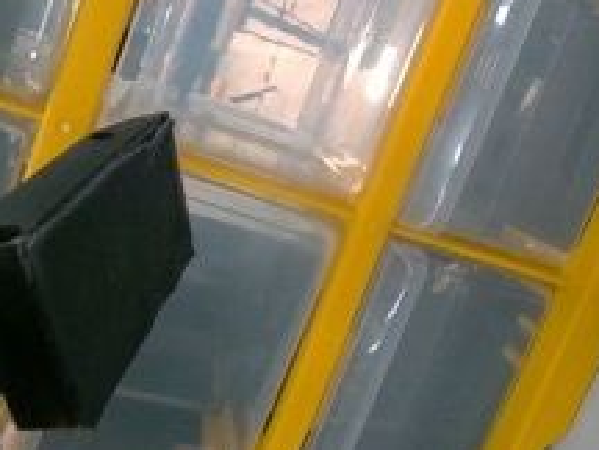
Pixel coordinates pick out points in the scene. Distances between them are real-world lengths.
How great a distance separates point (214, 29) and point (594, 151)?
14.5 cm

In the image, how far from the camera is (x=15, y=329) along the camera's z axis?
75 millimetres

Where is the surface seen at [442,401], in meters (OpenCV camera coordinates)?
(0.057, 0.070, 0.235)

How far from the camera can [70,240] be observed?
0.252 feet

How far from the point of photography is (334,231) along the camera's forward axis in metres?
0.20

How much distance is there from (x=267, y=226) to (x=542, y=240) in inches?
4.19

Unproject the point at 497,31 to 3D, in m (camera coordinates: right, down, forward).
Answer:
(0.064, -0.062, 0.183)

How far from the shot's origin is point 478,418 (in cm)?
24.2

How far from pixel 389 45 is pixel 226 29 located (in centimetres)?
4.9

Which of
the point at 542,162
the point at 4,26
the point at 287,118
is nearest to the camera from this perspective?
the point at 4,26

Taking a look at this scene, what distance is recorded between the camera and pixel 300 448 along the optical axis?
8.59 inches

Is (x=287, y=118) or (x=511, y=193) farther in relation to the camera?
(x=511, y=193)

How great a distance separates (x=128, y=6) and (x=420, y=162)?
3.78 inches

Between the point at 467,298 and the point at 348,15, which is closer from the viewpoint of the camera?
the point at 348,15

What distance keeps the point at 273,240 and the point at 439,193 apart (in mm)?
56

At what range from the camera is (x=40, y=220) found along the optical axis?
0.07 meters

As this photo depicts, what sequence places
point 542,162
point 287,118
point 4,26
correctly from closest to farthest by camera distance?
point 4,26, point 287,118, point 542,162

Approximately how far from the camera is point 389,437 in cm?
23.4

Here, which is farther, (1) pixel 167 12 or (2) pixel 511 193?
(2) pixel 511 193

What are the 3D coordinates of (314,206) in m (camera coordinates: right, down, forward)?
(0.006, -0.006, 0.194)

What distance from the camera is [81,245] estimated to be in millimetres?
79

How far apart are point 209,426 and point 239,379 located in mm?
20

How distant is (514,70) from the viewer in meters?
0.20
